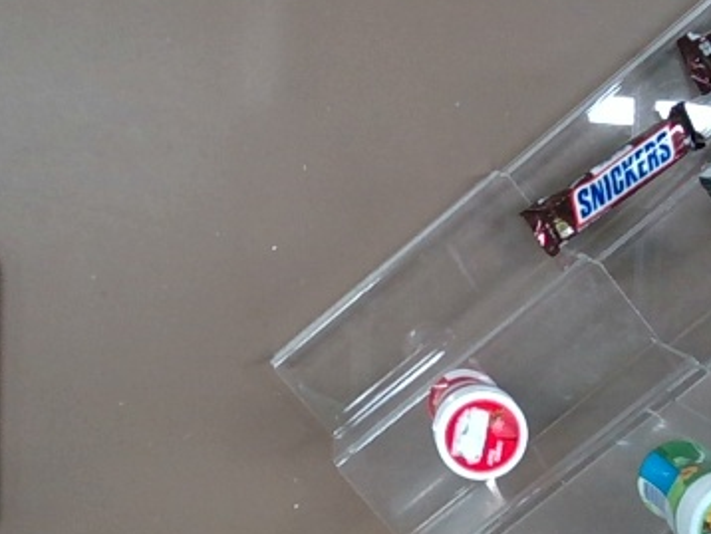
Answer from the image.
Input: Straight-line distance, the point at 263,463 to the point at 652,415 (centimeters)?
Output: About 30.0 cm.
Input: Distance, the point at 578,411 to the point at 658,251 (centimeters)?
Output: About 13.5 cm.
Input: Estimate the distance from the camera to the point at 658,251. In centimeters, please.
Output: About 59.3 cm.
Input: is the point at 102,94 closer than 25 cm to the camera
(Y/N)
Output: N.
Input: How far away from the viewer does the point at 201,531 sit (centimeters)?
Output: About 62.2 cm.
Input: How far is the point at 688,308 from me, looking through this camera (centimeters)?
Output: About 59.5 cm.
